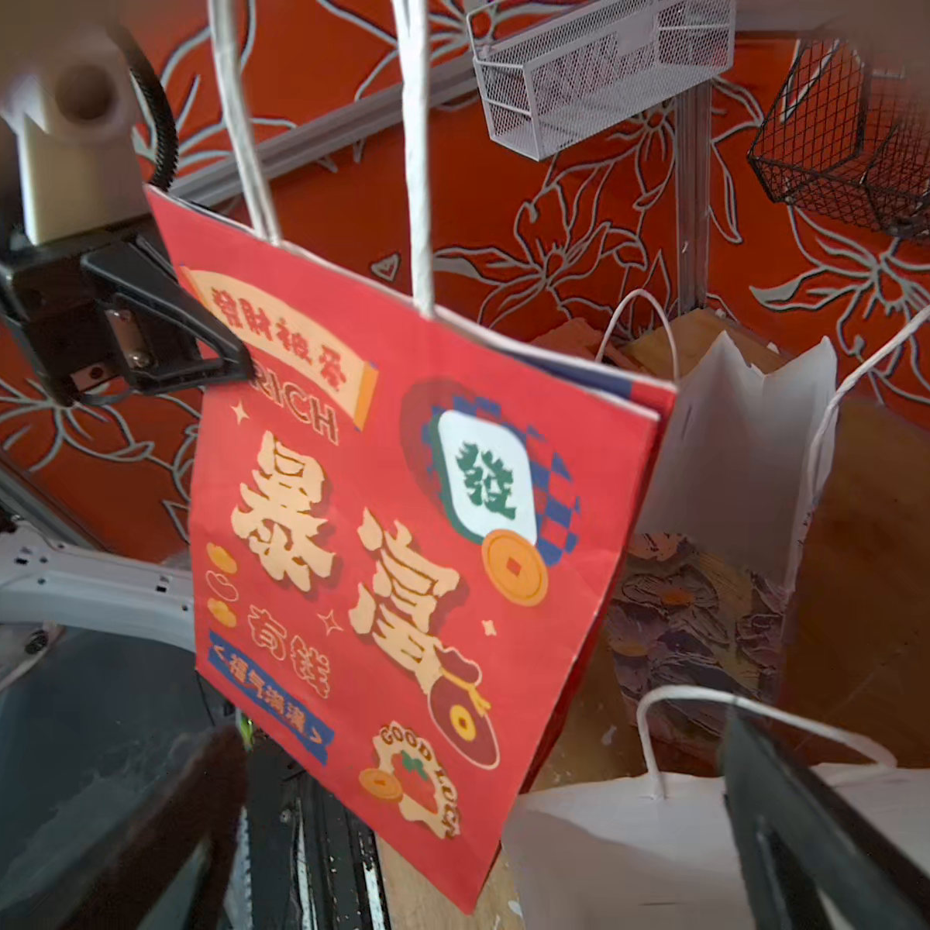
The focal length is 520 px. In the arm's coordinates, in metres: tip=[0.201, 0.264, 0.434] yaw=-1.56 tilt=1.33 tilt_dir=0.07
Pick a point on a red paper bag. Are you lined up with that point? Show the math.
Red paper bag: pixel (416, 486)
Where the gripper would land if it went straight down: below the picture
Error right in the picture ≈ -0.043 m
Error up in the picture ≈ 0.119 m
Picture right, in the arm's axes = (cos(yaw), sin(yaw)) = (cos(-1.56), sin(-1.56)) = (0.011, -1.000)
Picture up, in the arm's axes = (-sin(yaw), cos(yaw)) = (1.000, 0.011)
Move = error right × picture right + error up × picture up = -0.043 × (0.011, -1.000) + 0.119 × (1.000, 0.011) = (0.119, 0.044) m
Target = tip + move = (0.201, 0.264) + (0.119, 0.044) = (0.320, 0.308) m
Distance to move = √(0.119² + 0.044²) = 0.127 m
Lined up (within 0.02 m)? 0.127 ≥ 0.02, so no
